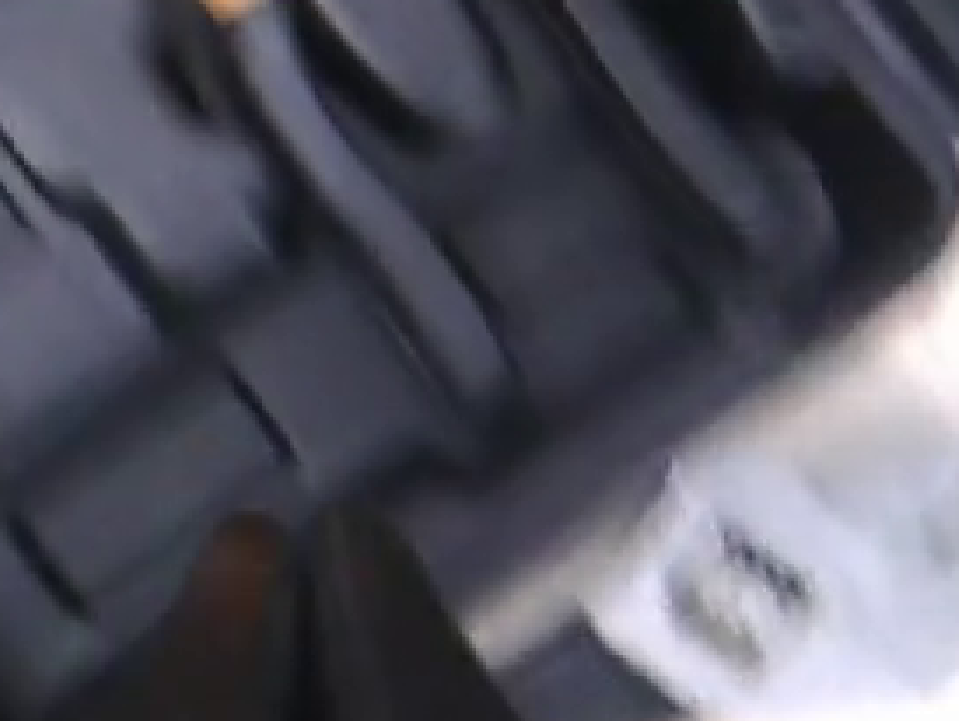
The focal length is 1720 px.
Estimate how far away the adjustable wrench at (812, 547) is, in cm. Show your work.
Physical size ≈ 3.7 cm
Edge pixels: (766, 440), (877, 697)
Size in pixels = √((877 − 766)² + (697 − 440)²) = 280 px
Distance = focal length × physical size / size in pixels = 1720 × 3.7 / 280 = 22.7 cm
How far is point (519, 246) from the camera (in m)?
0.229
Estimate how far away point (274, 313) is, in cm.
22.3
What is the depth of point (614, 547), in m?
0.234
